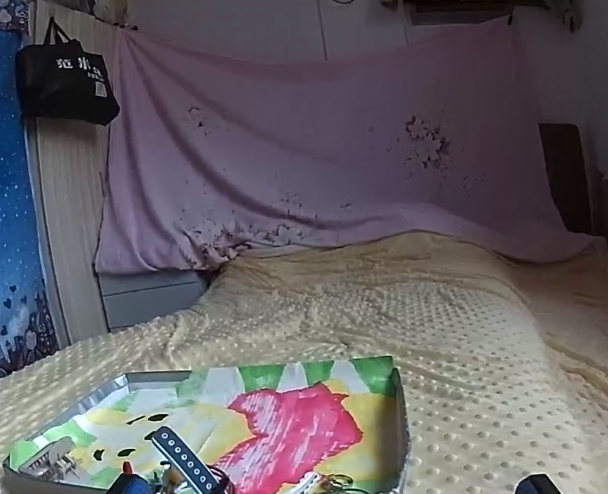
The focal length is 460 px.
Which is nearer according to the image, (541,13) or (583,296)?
(583,296)

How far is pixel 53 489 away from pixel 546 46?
2.070m

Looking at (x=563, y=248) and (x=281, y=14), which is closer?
(x=563, y=248)

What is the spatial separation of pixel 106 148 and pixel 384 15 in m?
1.269

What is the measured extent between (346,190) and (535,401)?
130.7 centimetres

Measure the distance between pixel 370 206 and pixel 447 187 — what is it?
36.1 centimetres

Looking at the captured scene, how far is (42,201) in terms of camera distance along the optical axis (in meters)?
1.380

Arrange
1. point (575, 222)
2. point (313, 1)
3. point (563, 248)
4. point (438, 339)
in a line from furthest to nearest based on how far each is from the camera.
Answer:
point (313, 1) > point (575, 222) > point (563, 248) > point (438, 339)

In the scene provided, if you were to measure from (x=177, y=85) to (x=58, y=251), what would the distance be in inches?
34.73

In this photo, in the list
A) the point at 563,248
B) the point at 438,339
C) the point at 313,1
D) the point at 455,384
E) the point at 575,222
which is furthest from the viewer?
the point at 313,1

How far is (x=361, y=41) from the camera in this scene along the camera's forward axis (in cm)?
179.7

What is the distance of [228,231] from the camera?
1.561 metres

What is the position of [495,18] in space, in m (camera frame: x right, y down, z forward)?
(0.774, -1.025, 1.658)

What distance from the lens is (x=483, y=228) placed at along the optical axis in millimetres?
1376

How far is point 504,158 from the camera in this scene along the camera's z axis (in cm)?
163.1

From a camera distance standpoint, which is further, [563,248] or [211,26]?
[211,26]

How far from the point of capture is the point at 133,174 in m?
1.704

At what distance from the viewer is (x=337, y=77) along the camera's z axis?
1794 mm

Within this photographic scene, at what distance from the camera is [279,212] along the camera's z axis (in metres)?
1.580

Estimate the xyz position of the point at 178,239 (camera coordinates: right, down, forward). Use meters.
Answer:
(-0.427, -0.037, 1.525)

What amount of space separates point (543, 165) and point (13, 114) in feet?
6.151

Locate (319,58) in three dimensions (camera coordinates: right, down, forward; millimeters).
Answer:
(57, -815, 1837)

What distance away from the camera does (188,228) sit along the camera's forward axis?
1555mm
